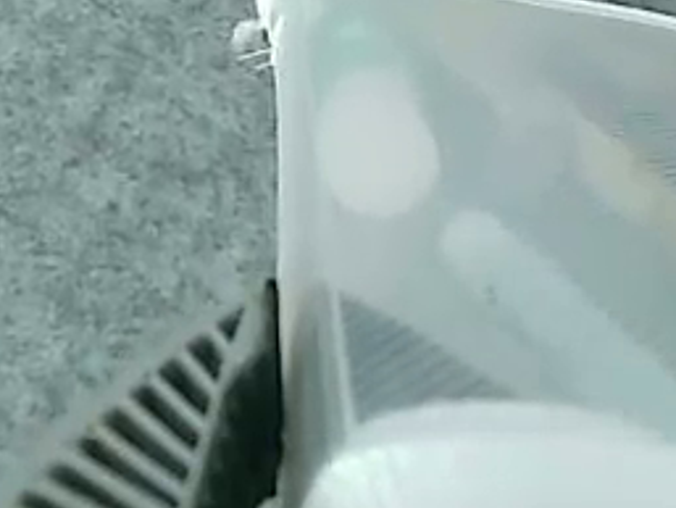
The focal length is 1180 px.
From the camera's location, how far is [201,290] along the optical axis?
30.4 centimetres

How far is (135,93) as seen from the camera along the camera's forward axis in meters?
0.317

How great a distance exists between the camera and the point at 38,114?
0.315m

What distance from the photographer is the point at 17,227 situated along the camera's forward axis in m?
0.308

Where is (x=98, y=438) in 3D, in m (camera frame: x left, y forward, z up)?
(0.021, 0.109, -0.016)

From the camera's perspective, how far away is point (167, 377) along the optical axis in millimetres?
119

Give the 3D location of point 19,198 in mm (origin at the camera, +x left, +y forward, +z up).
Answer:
(81, 310, 14)

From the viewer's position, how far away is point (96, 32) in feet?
1.053

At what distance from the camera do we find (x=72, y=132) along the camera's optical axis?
0.314 meters

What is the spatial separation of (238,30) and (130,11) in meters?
0.029

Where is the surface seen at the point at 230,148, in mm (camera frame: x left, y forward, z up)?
(28, 314, 28)

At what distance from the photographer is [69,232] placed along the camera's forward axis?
30.8 cm

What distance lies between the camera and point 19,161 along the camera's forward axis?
1.024 feet
